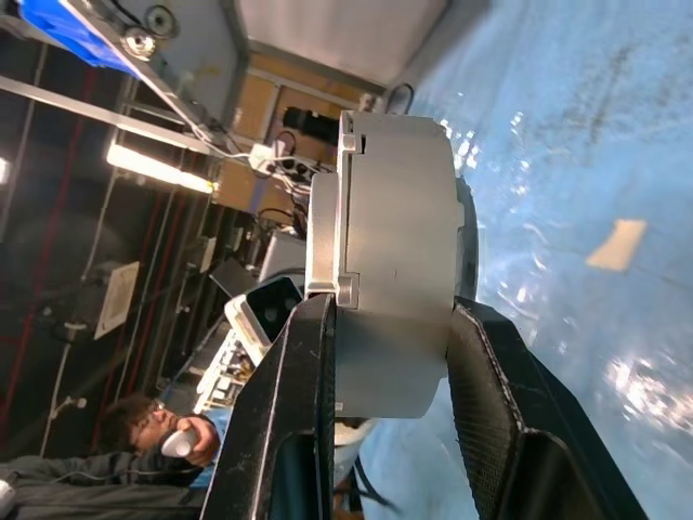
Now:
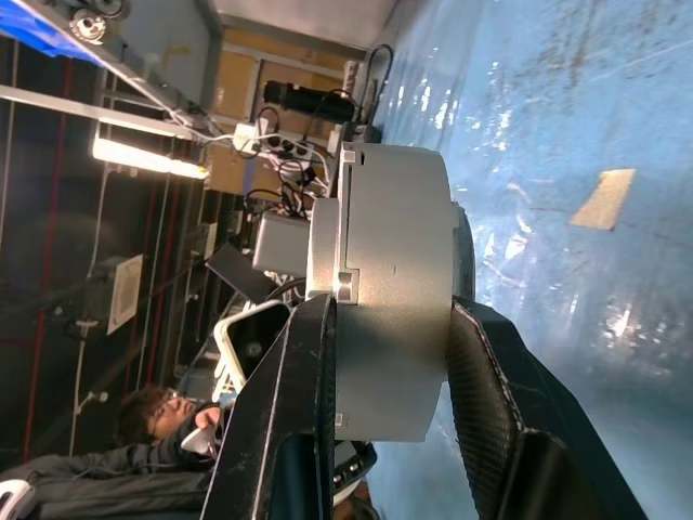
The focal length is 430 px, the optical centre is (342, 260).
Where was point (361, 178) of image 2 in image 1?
moved
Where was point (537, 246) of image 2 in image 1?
[552, 282]
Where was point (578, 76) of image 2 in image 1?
[598, 135]
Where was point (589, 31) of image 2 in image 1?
[610, 98]
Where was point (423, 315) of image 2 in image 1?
moved
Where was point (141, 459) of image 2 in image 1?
[122, 468]
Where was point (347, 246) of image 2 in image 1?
moved
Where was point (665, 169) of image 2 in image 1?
[674, 223]
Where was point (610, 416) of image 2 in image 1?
[615, 438]
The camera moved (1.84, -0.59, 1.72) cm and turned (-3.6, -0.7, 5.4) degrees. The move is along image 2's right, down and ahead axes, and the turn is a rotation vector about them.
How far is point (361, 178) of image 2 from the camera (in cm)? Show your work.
In image 1: it moved, so can't triangulate
Depth by eye ≈ 10.5 cm
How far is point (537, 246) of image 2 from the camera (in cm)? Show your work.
In image 1: (552, 282)
Lens distortion: small
Corrected for the turn = (552, 282) rotated by (3.6, 0.7, -5.4) degrees = (558, 235)
Shift in x = 558 - 537 = 21 px
Pixels from centre = 558 - 342 = 216 px
Depth = (focal length * move right - pixels from centre * move ahead) / shift = (430 * 1.84 - 216 * 1.72) / 21 = (791.2 - 371.52) / 21 = 419.68 / 21 = 20.0 cm
